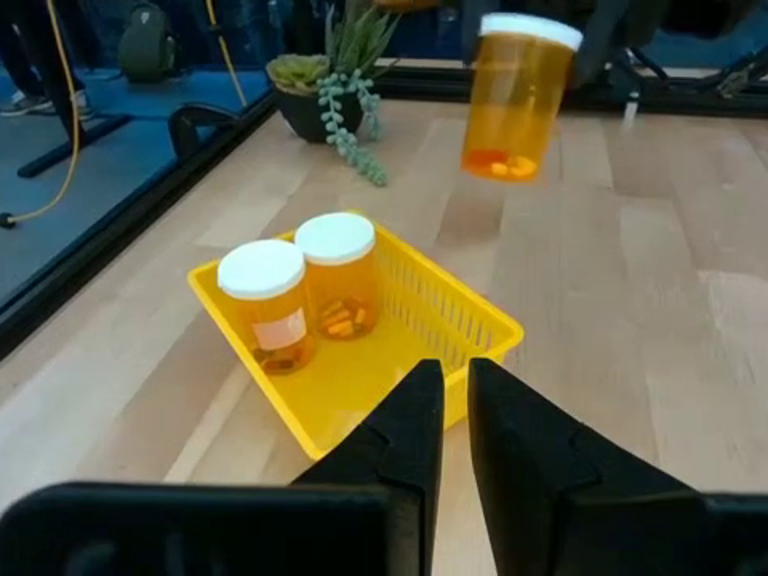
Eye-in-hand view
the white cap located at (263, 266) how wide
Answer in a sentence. Edge to edge, the white cap located at (263, 266) spans 4.5 centimeters.
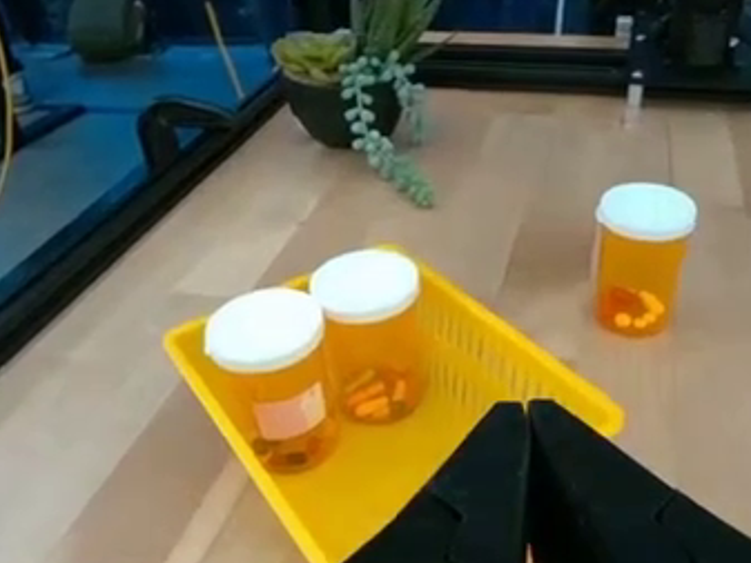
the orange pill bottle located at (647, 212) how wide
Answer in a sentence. Edge to edge, the orange pill bottle located at (647, 212) spans 4.0 centimeters.
